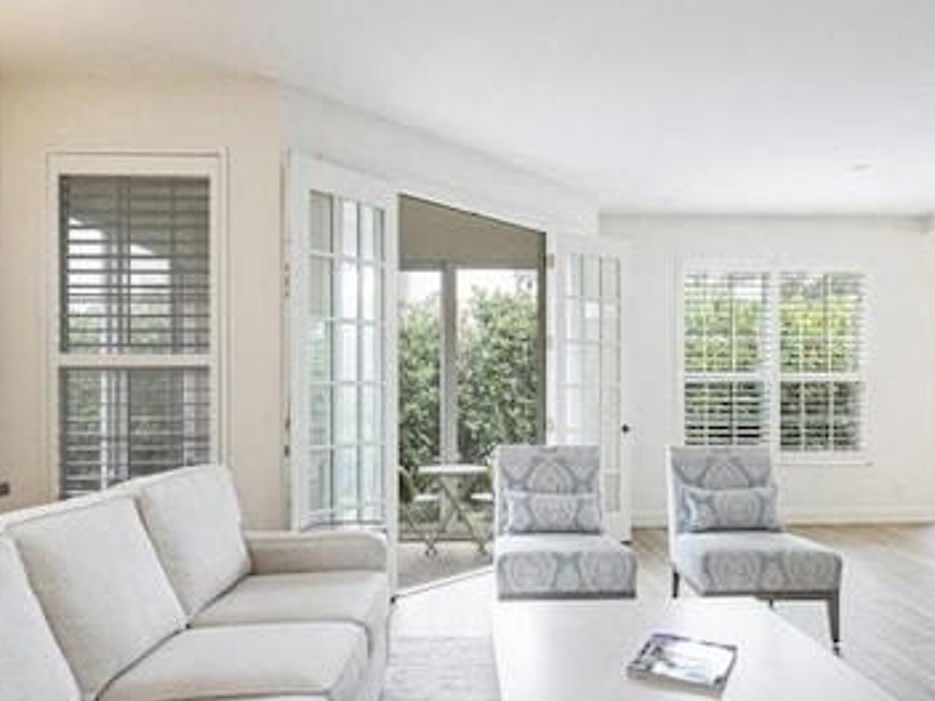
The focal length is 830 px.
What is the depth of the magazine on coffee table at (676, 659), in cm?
219.5
